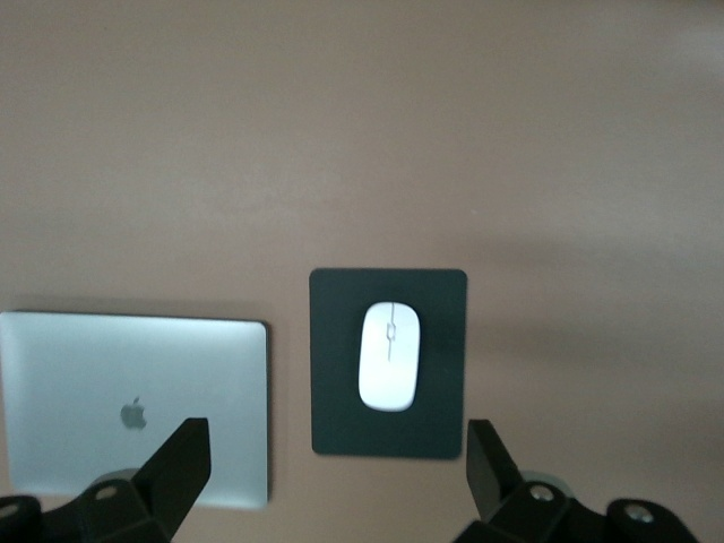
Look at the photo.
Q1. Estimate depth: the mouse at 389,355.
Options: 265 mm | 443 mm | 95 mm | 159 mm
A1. 443 mm

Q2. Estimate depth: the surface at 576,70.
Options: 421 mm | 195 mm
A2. 421 mm

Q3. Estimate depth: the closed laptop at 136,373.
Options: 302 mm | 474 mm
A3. 474 mm

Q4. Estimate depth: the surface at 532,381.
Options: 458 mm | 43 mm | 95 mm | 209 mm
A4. 458 mm

